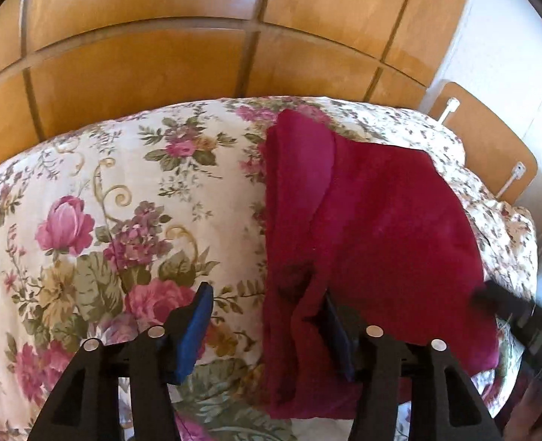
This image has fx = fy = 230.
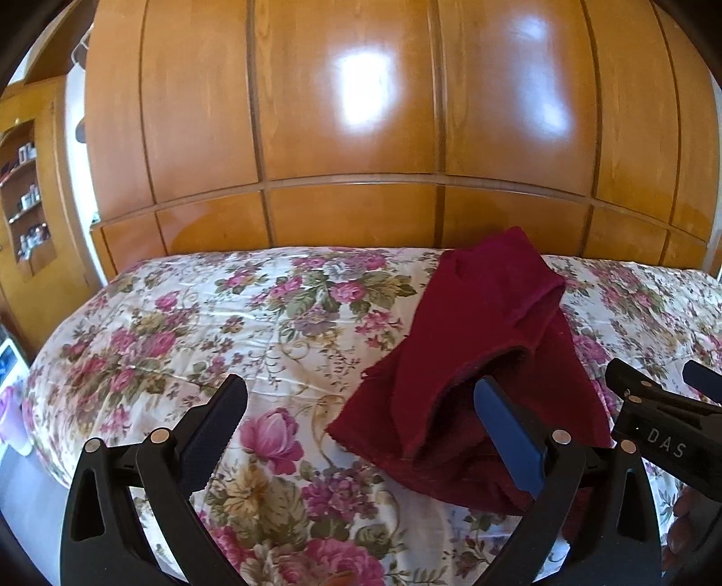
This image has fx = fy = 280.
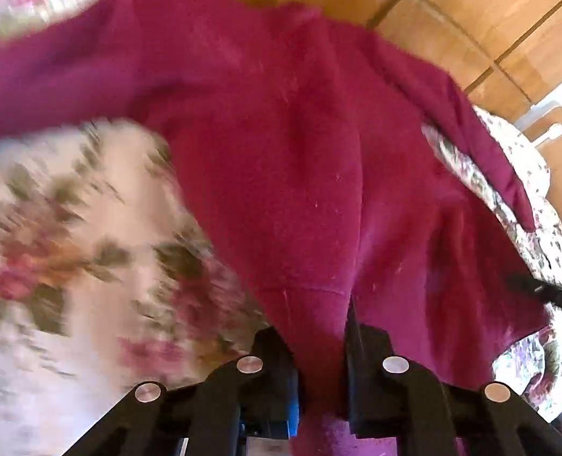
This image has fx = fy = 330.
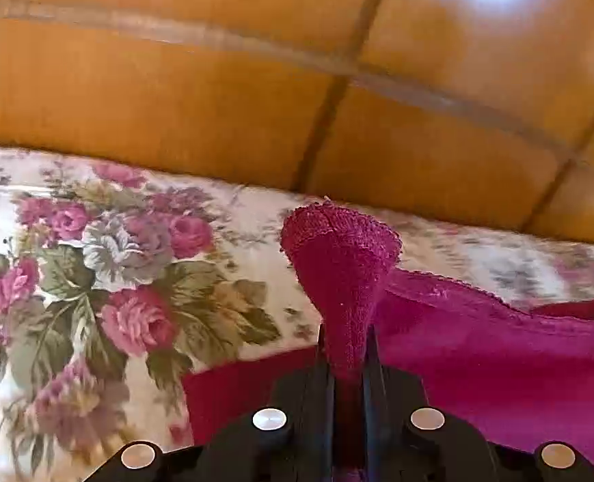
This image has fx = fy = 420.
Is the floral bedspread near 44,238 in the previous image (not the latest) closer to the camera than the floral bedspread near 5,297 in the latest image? Yes
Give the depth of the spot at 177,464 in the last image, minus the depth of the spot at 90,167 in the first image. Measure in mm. -109
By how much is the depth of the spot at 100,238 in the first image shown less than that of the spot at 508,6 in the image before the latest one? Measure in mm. 372
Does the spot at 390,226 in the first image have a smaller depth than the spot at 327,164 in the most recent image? Yes
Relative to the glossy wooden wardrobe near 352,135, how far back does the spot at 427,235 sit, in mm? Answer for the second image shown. 96
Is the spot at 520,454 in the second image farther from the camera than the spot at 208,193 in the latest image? No
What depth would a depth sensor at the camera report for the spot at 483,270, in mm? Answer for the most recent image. 431
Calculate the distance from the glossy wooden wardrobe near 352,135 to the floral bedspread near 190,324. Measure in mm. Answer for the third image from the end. 458
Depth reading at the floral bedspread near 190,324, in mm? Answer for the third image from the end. 366
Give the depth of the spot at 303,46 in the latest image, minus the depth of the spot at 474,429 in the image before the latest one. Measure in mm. 335
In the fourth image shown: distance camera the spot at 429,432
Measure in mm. 70
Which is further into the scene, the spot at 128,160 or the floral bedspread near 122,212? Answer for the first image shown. spot at 128,160
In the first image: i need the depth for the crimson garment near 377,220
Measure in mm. 147
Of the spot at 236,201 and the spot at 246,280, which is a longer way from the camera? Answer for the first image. spot at 236,201
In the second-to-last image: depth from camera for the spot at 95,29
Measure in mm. 192
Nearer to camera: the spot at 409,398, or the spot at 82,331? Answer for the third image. spot at 409,398
